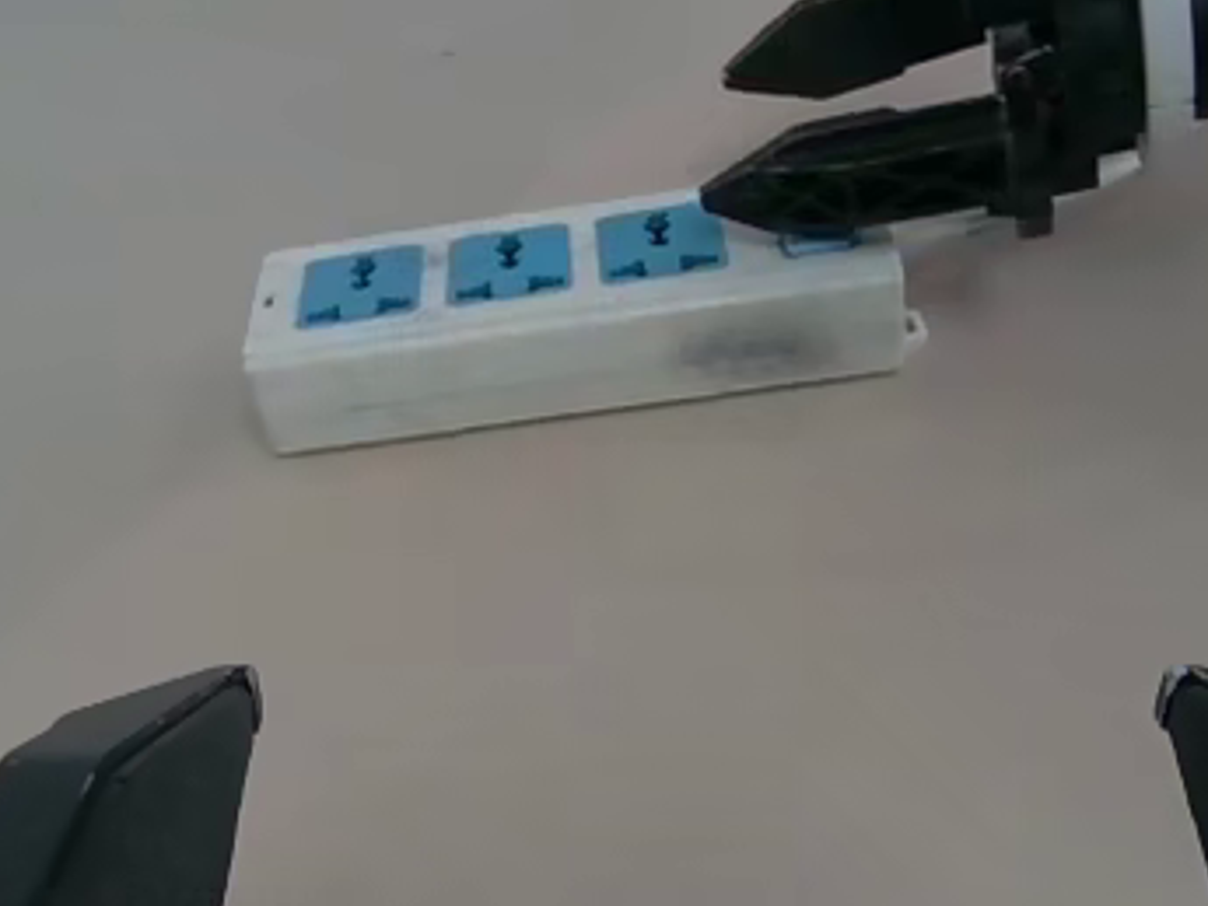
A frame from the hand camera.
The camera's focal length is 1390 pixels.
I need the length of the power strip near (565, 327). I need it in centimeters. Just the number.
17.3
